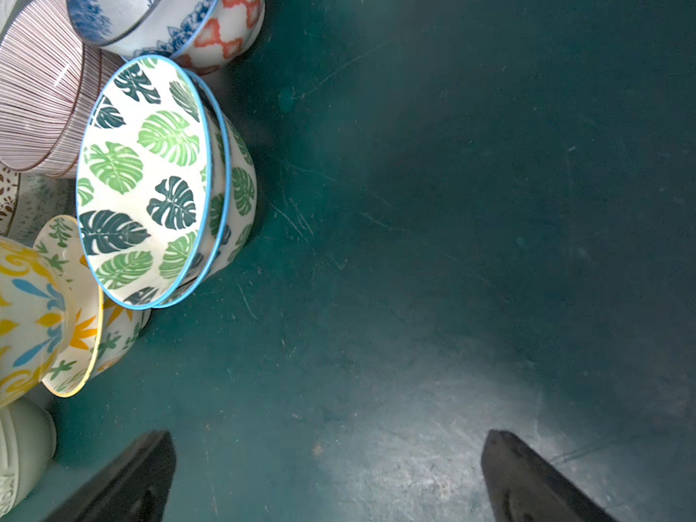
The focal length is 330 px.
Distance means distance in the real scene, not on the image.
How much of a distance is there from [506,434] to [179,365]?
230 mm

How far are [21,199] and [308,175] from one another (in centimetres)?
25.7

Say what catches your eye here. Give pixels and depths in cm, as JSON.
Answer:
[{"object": "leaf bowl", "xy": [146, 177], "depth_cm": 21.8}]

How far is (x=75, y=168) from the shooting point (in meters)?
0.219

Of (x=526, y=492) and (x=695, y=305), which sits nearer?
(x=526, y=492)

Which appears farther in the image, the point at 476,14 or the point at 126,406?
the point at 126,406

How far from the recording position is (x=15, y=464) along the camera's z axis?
10.79 inches

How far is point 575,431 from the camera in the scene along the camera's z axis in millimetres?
145

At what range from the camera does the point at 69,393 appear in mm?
219

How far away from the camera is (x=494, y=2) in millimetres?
167

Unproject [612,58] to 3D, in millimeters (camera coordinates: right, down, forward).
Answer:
(107, -77, 148)

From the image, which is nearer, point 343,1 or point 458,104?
point 458,104

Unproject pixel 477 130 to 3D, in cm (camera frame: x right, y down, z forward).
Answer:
(6.1, -5.8, 16.7)

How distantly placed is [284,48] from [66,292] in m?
0.210

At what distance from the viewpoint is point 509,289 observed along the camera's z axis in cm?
15.8

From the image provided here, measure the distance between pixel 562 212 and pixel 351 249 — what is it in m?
0.097

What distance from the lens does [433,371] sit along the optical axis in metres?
0.168

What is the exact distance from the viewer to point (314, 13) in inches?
8.12
